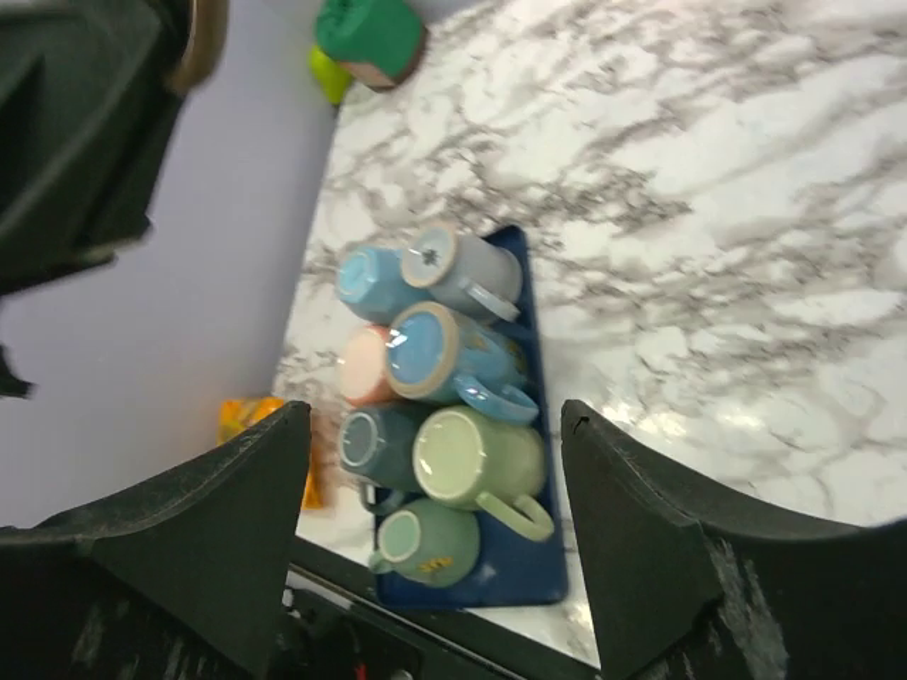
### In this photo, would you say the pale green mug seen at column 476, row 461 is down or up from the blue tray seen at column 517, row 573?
up

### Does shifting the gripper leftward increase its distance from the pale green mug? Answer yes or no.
yes

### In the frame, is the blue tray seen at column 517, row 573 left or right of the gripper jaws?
right

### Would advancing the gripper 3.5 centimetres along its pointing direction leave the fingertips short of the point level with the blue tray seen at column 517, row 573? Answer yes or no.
yes

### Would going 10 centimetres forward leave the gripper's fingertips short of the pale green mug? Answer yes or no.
yes

